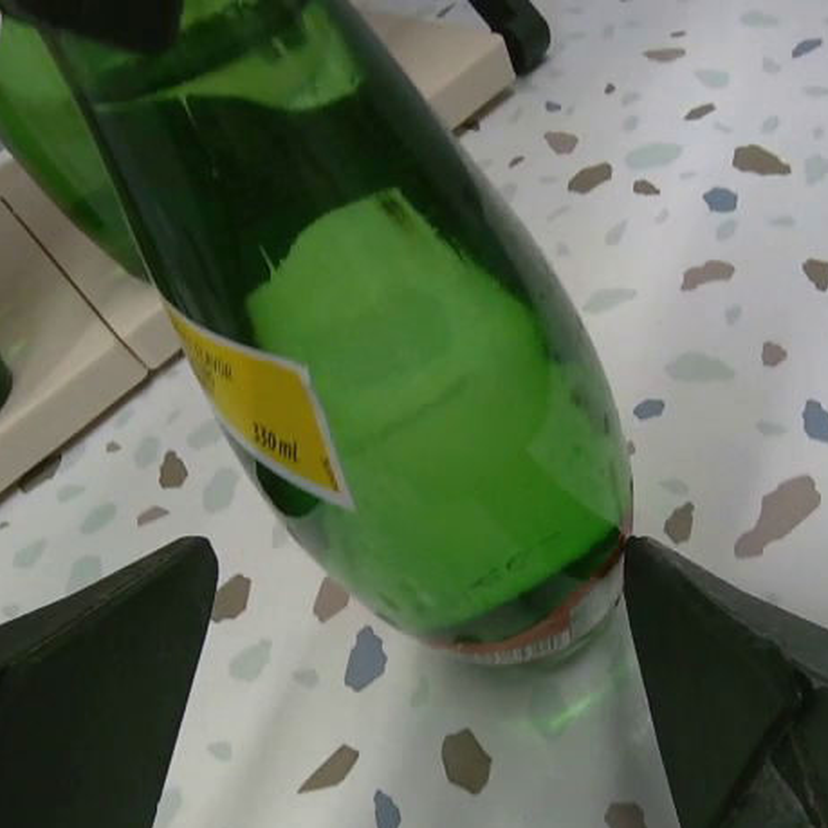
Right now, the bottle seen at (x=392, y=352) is 66 millimetres from the gripper tips.
